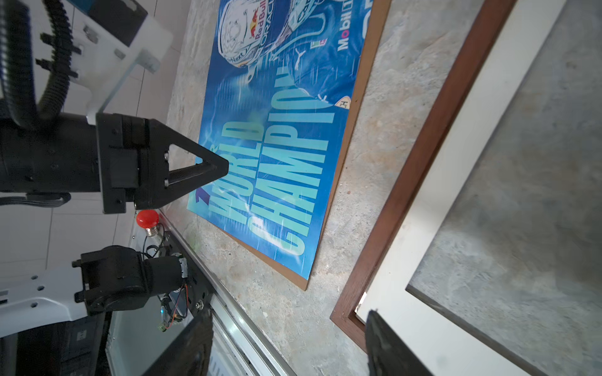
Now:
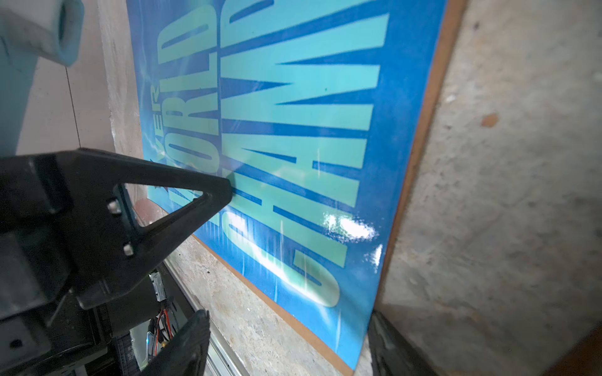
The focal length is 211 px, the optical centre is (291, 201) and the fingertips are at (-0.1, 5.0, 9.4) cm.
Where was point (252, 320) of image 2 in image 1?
[257, 278]
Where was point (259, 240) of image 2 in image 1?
[270, 230]
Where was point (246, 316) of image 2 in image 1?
[253, 276]
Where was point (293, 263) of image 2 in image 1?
[286, 238]
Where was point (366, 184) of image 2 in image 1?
[316, 204]
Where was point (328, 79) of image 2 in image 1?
[307, 168]
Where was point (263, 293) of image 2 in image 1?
[267, 257]
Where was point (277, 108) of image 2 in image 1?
[287, 173]
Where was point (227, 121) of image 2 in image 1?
[261, 173]
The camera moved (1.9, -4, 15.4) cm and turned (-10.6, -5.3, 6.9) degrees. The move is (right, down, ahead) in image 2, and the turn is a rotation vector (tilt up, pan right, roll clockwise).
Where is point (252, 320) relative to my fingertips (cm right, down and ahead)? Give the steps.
In image 1: (257, 278)
Lens distortion: small
Corrected for the turn = (257, 278) rotated by (10.6, 5.3, -6.9) degrees = (285, 238)
Parallax in y = 238 − 320 = -82 px
Pixels from centre = 238 − 201 = 37 px
Depth = (focal length × move down − pixels from centre × move ahead) ÷ parallax = (211 × (-4) − 37 × 15.4) ÷ (-82) = (-844 − 569.8) ÷ (-82) = -1413.8 ÷ (-82) = 17.2 cm
Right of the camera ≈ -3.1 cm
Down from the camera ≈ 9.0 cm
Offset = (right, down, depth) − fingertips = (-3.1, 9.0, 17.2) − (-0.1, 5.0, 9.4) = (-3.0, 4.0, 7.8) cm
Is that point where the fingertips would close? no
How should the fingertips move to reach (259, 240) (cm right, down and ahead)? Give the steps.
In image 1: (270, 230)
Lens distortion: small
Corrected for the turn = (270, 230) rotated by (10.6, 5.3, -6.9) degrees = (291, 192)
Parallax in y = 192 − 240 = -48 px
Pixels from centre = 192 − 201 = -9 px
Depth = (focal length × move down − pixels from centre × move ahead) ÷ parallax = (211 × (-4) − (-9) × 15.4) ÷ (-48) = (-844 − (-138.6)) ÷ (-48) = -705.4 ÷ (-48) = 14.7 cm
Right of the camera ≈ -2.2 cm
Down from the camera ≈ 2.5 cm
Offset = (right, down, depth) − fingertips = (-2.2, 2.5, 14.7) − (-0.1, 5.0, 9.4) = (-2.1, -2.5, 5.3) cm
Is that point where the fingertips would close? no
